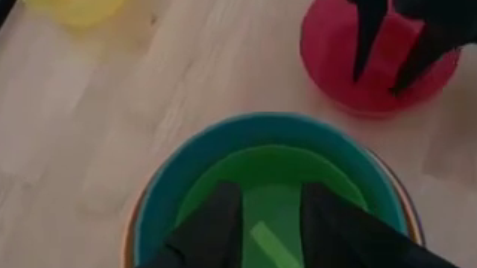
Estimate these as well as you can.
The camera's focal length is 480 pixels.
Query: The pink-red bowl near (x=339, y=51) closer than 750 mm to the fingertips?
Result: yes
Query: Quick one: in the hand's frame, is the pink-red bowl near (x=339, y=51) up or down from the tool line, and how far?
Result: 27 mm down
